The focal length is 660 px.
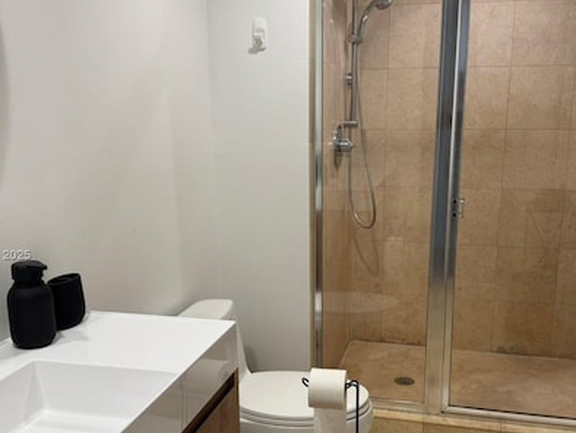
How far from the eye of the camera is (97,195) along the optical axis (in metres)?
2.03

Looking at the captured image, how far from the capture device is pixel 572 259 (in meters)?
3.05

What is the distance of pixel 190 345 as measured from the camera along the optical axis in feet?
5.09

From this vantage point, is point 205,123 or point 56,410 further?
point 205,123

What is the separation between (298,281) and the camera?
9.45 ft

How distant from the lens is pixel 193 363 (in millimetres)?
1459

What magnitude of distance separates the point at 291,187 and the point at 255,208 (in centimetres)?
19

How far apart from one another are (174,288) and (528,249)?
5.56 ft

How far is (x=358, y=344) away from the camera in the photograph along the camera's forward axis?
10.7 ft

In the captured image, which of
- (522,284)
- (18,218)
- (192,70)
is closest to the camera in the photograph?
(18,218)

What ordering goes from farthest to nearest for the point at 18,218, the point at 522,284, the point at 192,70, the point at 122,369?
the point at 522,284 → the point at 192,70 → the point at 18,218 → the point at 122,369

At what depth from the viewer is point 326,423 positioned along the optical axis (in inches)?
83.5

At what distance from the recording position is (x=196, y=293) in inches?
108

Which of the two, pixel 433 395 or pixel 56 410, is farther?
pixel 433 395

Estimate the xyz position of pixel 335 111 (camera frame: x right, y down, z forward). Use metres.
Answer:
(0.21, -0.47, 2.97)

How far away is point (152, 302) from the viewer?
7.79 ft

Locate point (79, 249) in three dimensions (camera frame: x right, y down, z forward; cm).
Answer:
(-61, 10, 194)

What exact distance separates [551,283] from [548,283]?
0.01 m

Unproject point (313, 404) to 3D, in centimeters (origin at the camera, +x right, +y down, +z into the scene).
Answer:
(8, 60, 208)

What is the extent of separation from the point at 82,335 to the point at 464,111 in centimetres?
188

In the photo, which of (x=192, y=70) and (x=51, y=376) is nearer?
(x=51, y=376)

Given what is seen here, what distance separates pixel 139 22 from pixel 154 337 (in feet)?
3.81

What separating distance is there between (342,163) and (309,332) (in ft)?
2.60
